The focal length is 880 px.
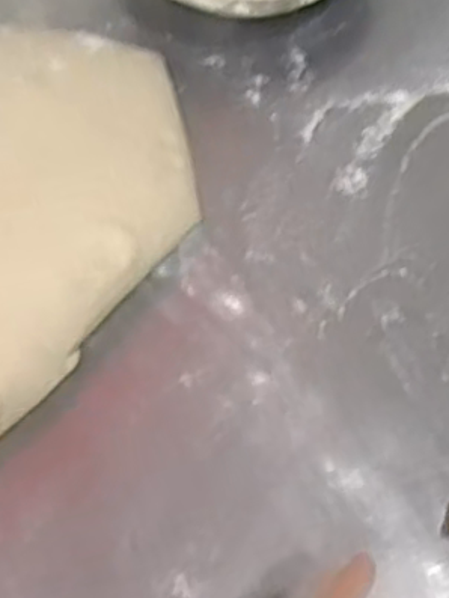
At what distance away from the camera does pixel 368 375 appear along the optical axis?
50.4 centimetres

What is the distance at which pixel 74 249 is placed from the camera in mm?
497

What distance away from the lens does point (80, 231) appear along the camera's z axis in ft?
1.643

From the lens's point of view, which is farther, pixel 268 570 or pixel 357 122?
pixel 357 122

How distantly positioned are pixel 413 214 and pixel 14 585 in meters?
0.315

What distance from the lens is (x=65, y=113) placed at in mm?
526

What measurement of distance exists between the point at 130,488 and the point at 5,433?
7.3cm

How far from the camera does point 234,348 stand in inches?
20.20

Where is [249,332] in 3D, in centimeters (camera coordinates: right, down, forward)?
(1.5, 2.0, 51.7)

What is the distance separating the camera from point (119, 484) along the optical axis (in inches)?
19.19

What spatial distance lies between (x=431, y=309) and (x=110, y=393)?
0.636 ft

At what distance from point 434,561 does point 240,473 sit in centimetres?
11.8

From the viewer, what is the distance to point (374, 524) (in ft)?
1.549

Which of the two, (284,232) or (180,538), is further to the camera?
(284,232)

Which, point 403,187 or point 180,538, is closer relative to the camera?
point 180,538

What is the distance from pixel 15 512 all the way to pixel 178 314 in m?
0.143

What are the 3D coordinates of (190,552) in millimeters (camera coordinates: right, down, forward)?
(-19, 138, 475)

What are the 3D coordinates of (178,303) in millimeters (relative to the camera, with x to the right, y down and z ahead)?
(-27, 3, 527)

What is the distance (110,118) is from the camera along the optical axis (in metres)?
0.529

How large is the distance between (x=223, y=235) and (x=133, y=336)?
0.083m

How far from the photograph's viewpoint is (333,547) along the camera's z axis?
47.1 cm
